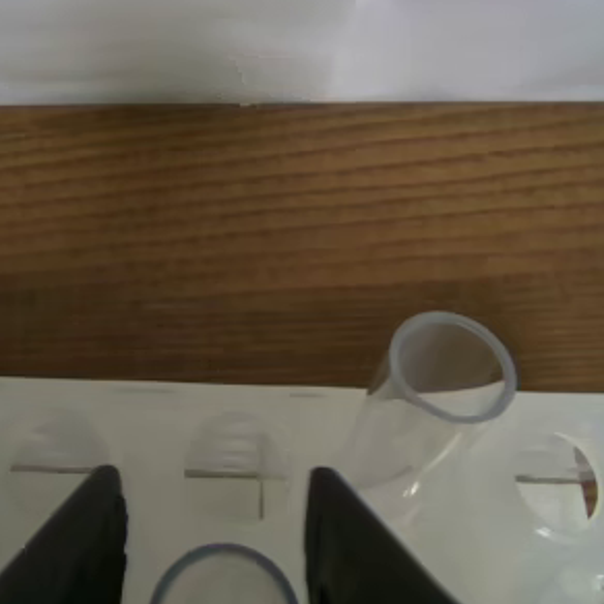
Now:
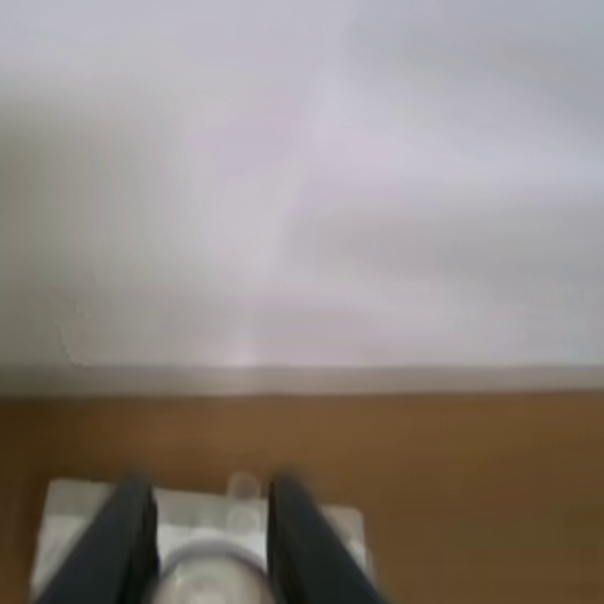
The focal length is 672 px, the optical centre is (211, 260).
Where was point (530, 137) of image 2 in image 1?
out of view
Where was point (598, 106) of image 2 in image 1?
out of view
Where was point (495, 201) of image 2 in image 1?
out of view
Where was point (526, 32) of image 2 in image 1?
out of view
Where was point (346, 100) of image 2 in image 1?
out of view
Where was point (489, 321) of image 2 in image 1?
out of view
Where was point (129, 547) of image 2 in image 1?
on the gripper
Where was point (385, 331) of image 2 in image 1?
out of view
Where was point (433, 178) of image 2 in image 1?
out of view
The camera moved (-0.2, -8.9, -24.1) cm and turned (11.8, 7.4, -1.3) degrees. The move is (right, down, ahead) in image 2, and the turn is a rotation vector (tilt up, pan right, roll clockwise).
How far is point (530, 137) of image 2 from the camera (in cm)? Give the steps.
Same point in image 1: out of view, so can't triangulate
Depth by eye ≈ 35.5 cm
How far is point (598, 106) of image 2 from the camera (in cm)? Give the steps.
Same point in image 1: out of view, so can't triangulate
Depth by eye ≈ 34.1 cm
